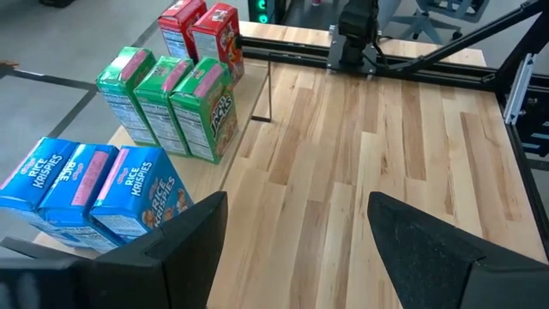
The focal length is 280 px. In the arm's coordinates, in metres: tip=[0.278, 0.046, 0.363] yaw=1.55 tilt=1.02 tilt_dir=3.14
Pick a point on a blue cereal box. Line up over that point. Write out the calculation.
Blue cereal box: at (143, 196)
Spot straight below the gripper: below the picture
Offset right in the picture ≈ -0.127 m
Offset up in the picture ≈ 0.068 m
Picture right, in the arm's axes = (cos(yaw), sin(yaw)) = (cos(1.55), sin(1.55)) = (0.021, 1.000)
Picture up, in the arm's axes = (-sin(yaw), cos(yaw)) = (-1.000, 0.021)
Move = offset right × picture right + offset up × picture up = -0.127 × (0.021, 1.000) + 0.068 × (-1.000, 0.021) = (-0.071, -0.126) m
Goal = tip + move = (0.278, 0.046) + (-0.071, -0.126) = (0.207, -0.080) m
Distance to move = √((-0.071)² + (-0.126)²) = 0.145 m
Lined up already (within 0.02 m)? 0.145 ≥ 0.02, so no
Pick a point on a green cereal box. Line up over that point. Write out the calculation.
Green cereal box: at (201, 99)
Spot straight below the gripper: below the picture
Offset right in the picture ≈ -0.096 m
Offset up in the picture ≈ 0.187 m
Picture right, in the arm's axes = (cos(yaw), sin(yaw)) = (cos(1.55), sin(1.55)) = (0.021, 1.000)
Picture up, in the arm's axes = (-sin(yaw), cos(yaw)) = (-1.000, 0.021)
Move = offset right × picture right + offset up × picture up = -0.096 × (0.021, 1.000) + 0.187 × (-1.000, 0.021) = (-0.189, -0.092) m
Goal = tip + move = (0.278, 0.046) + (-0.189, -0.092) = (0.089, -0.046) m
Distance to move = √((-0.189)² + (-0.092)²) = 0.210 m
Lined up already (within 0.02 m)? 0.210 ≥ 0.02, so no
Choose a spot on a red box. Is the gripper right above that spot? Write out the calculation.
Red box: at (180, 46)
Spot straight below the gripper: below the picture
Offset right in the picture ≈ -0.162 m
Offset up in the picture ≈ 0.348 m
Picture right, in the arm's axes = (cos(yaw), sin(yaw)) = (cos(1.55), sin(1.55)) = (0.021, 1.000)
Picture up, in the arm's axes = (-sin(yaw), cos(yaw)) = (-1.000, 0.021)
Move = offset right × picture right + offset up × picture up = -0.162 × (0.021, 1.000) + 0.348 × (-1.000, 0.021) = (-0.351, -0.155) m
Goal = tip + move = (0.278, 0.046) + (-0.351, -0.155) = (-0.073, -0.109) m
Distance to move = √((-0.351)² + (-0.155)²) = 0.384 m
Lined up (within 0.02 m)? 0.384 ≥ 0.02, so no
